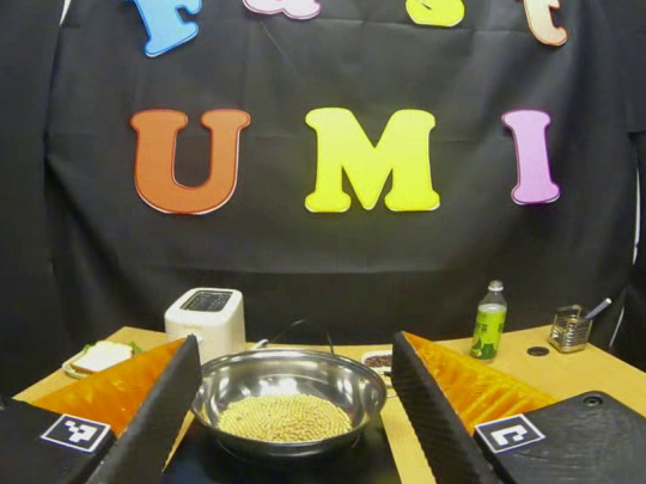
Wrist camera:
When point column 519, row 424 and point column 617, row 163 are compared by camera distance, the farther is point column 617, row 163.
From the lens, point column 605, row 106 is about 84 centimetres away.
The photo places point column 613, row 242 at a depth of 87 centimetres.
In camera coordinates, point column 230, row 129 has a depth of 89 centimetres.
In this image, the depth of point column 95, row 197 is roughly 87 centimetres.
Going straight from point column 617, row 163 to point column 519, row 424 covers 116 centimetres.
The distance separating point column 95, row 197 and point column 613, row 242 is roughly 143 centimetres.
